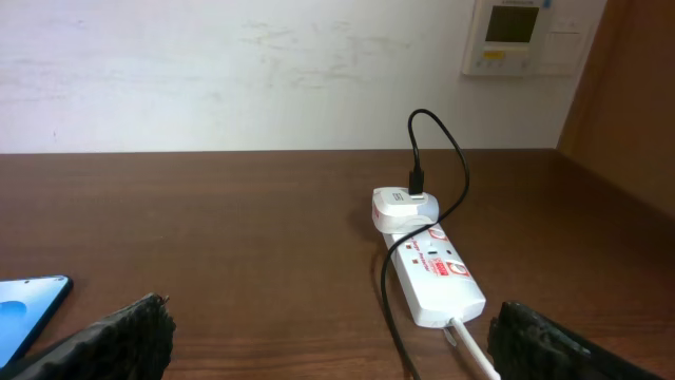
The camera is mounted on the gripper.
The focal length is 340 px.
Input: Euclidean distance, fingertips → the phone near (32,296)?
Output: about 34 cm
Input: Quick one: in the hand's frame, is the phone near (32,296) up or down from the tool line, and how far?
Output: down by 14 cm
